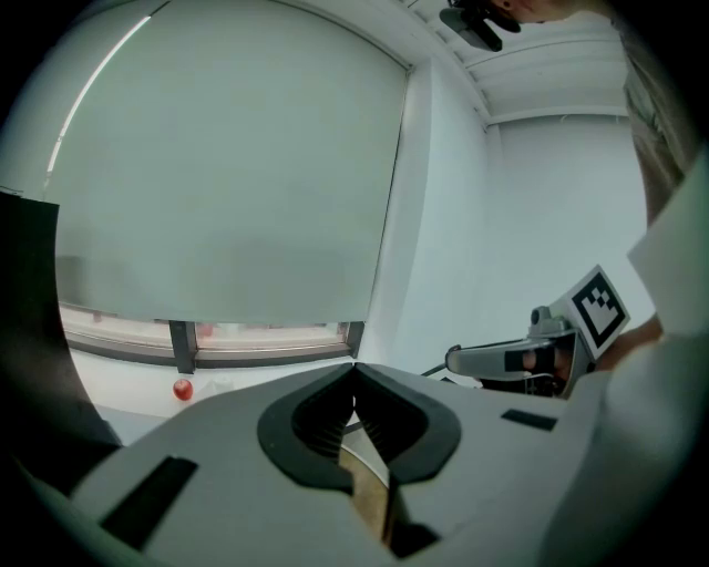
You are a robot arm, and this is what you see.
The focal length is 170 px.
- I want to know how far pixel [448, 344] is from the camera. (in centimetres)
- ~118.9 centimetres
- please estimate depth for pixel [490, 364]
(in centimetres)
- ~12.3 centimetres
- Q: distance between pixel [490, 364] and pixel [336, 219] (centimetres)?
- ~72.3 centimetres
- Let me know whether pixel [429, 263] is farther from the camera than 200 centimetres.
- no
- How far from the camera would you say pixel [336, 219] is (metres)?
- ~0.713 metres
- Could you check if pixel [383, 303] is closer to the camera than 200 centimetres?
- yes
